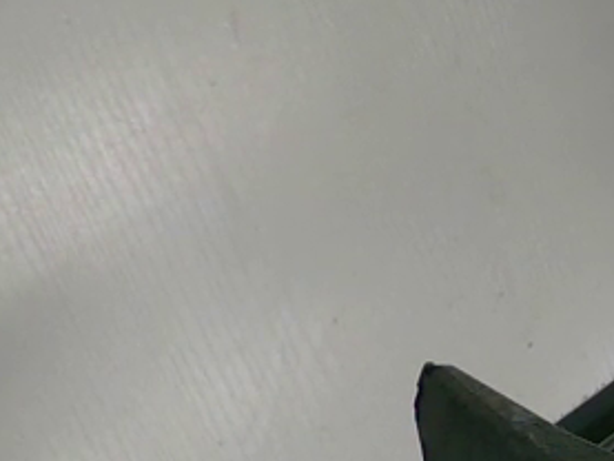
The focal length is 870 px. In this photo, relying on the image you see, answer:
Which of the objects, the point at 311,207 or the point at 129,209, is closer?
the point at 129,209

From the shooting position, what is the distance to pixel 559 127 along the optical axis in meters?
0.41

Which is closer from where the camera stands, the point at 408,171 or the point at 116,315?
the point at 116,315

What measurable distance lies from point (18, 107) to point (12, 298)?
2.67 inches

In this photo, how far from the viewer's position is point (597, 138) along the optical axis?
1.391 feet

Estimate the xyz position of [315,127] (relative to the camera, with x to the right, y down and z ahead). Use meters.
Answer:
(0.003, -0.041, 0.356)

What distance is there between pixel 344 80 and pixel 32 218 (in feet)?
0.45

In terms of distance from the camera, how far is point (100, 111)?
31.5 cm

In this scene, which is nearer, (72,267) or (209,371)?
(72,267)

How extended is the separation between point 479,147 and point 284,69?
98 mm

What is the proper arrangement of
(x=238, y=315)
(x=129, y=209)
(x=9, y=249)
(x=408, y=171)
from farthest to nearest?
(x=408, y=171)
(x=238, y=315)
(x=129, y=209)
(x=9, y=249)

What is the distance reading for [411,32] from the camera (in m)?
0.38

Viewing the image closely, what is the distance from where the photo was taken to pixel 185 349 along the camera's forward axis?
1.092 feet

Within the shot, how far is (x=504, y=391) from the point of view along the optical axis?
1.328ft

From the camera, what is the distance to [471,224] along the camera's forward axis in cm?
39.3

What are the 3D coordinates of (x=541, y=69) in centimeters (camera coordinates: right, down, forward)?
(10.3, -7.1, 40.7)

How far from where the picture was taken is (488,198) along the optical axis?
39.6cm

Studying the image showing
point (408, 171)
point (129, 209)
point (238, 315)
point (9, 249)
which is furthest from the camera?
point (408, 171)

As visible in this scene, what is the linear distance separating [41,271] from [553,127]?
9.42 inches

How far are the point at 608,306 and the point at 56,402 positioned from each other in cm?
26.5

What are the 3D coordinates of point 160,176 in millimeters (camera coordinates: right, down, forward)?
(-56, -20, 326)

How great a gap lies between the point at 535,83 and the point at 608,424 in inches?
6.61

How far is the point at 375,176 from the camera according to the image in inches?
14.55
